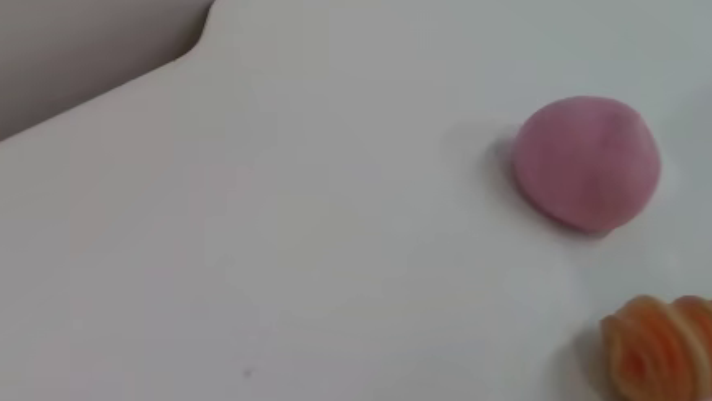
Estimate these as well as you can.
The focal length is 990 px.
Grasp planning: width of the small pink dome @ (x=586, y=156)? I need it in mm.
66

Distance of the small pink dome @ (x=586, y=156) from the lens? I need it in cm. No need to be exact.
44

